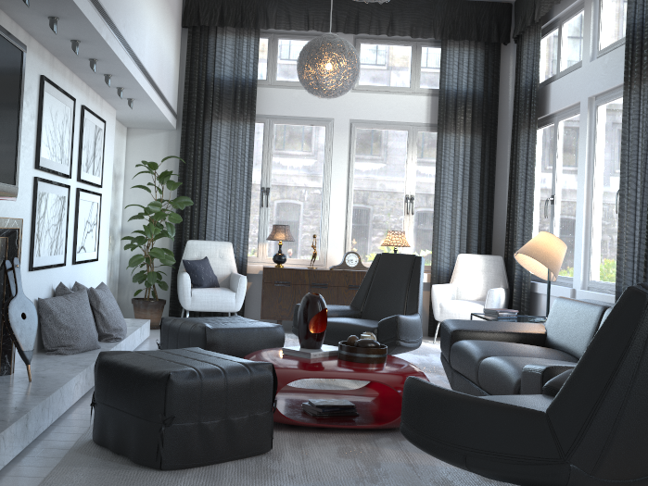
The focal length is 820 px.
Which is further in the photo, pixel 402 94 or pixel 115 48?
pixel 402 94

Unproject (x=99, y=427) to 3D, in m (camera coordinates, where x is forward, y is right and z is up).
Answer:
(3.31, -0.91, -0.75)

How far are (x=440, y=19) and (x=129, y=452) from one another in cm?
598

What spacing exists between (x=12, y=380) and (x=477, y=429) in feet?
7.64

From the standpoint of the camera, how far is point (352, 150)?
8.08 m

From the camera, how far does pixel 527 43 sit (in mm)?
7597

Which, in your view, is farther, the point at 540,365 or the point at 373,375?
the point at 373,375

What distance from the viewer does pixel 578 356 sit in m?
4.42

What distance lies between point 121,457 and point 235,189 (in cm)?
488

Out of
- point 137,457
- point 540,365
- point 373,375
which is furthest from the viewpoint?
point 373,375

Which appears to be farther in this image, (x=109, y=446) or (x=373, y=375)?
(x=373, y=375)

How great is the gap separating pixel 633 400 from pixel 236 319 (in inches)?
118

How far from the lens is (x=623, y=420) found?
93.4 inches

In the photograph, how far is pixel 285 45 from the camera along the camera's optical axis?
8.05 metres

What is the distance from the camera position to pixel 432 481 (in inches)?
123

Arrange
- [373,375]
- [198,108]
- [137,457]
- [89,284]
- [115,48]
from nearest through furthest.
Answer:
[137,457] < [373,375] < [115,48] < [89,284] < [198,108]

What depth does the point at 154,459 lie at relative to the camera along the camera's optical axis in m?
3.05

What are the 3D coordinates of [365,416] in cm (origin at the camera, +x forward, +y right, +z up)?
(419, 21, -87)

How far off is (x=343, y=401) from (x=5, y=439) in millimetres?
1841

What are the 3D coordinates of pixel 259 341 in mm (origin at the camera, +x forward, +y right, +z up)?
(4783, -379, -570)

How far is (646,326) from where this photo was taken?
7.57ft

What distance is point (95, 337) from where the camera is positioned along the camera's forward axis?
4.91 m

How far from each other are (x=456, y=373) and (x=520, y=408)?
2.35 meters
